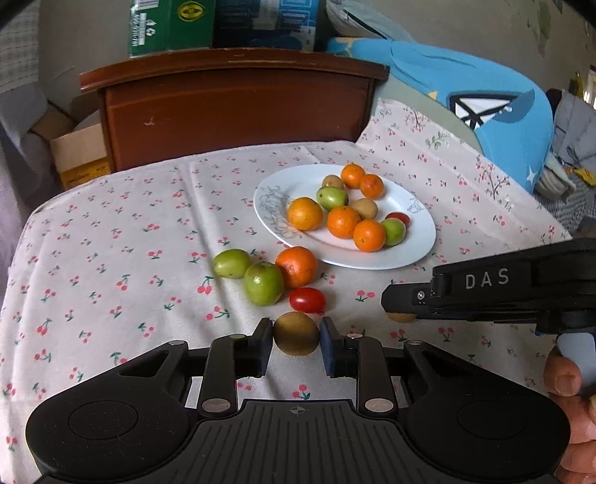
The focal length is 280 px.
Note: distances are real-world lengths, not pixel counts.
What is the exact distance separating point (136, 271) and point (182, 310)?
66mm

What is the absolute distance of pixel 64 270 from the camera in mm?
200

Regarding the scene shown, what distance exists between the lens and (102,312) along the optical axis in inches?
7.07

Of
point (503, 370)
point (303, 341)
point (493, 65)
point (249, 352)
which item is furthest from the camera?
point (493, 65)

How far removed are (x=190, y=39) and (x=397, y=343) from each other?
41.3cm

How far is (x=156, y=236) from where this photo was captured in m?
0.254

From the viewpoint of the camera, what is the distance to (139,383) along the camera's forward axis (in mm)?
64

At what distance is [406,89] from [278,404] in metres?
0.498

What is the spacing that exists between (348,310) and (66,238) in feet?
1.017

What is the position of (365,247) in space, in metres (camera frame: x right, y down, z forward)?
(0.059, -0.009, 0.244)

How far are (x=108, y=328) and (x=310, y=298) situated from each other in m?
0.158

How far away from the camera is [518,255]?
75 mm

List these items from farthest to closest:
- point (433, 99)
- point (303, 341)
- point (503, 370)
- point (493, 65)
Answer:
point (433, 99) → point (493, 65) → point (503, 370) → point (303, 341)

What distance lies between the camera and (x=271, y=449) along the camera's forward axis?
4.6 cm

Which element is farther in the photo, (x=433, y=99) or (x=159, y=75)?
(x=433, y=99)

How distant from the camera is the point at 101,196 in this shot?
11.71 inches

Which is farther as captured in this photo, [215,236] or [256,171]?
[256,171]

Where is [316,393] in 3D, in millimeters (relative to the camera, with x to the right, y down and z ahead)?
(11, 85, 159)

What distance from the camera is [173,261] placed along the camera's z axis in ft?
0.759

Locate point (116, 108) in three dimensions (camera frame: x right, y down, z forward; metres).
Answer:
(-0.251, -0.204, 0.281)

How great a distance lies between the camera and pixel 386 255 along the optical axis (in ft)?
0.819

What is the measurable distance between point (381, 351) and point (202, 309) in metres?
0.149

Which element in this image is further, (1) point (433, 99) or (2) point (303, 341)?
(1) point (433, 99)
